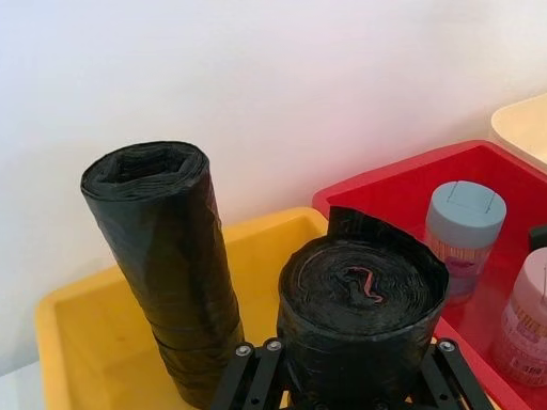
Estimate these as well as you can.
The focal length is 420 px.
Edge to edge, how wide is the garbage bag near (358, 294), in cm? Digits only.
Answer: 4.7
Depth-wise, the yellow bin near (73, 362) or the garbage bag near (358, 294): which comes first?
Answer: garbage bag
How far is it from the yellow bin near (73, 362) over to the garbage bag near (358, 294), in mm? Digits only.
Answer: 186
